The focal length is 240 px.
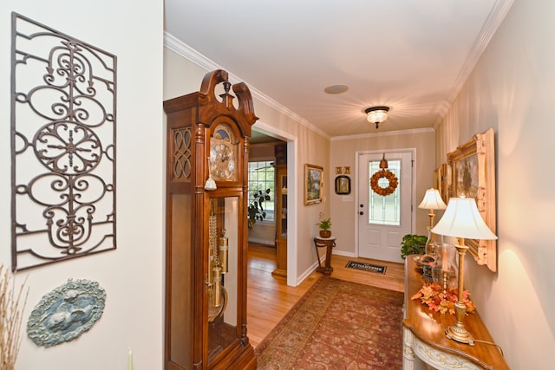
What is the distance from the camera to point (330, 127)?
431 cm

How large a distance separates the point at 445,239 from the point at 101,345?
3.39m

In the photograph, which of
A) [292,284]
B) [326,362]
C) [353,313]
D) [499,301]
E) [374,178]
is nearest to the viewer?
[499,301]

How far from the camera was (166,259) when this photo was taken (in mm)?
1660

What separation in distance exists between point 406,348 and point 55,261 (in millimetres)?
1817

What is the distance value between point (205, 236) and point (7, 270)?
837 millimetres

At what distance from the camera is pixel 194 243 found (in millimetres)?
1479

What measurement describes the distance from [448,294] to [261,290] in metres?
2.39

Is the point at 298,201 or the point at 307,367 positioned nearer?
the point at 307,367

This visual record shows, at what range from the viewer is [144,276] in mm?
1131

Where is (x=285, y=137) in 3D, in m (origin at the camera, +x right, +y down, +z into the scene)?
(0.11, -0.65, 3.34)

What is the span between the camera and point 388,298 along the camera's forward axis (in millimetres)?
3191

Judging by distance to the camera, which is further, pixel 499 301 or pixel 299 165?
pixel 299 165

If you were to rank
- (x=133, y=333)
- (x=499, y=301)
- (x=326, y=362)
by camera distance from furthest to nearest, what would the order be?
(x=326, y=362) → (x=499, y=301) → (x=133, y=333)

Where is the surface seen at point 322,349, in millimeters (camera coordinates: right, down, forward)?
(407, 1503, 2234)

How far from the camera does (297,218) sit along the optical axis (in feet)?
12.1

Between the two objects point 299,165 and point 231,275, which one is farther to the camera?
point 299,165

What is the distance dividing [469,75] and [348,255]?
149 inches

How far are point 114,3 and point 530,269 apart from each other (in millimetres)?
2120

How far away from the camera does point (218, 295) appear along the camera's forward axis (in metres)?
1.74

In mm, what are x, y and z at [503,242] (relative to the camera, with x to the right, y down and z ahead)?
(1241, 314, 1346)

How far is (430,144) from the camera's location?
171 inches

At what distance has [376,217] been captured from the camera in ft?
15.9
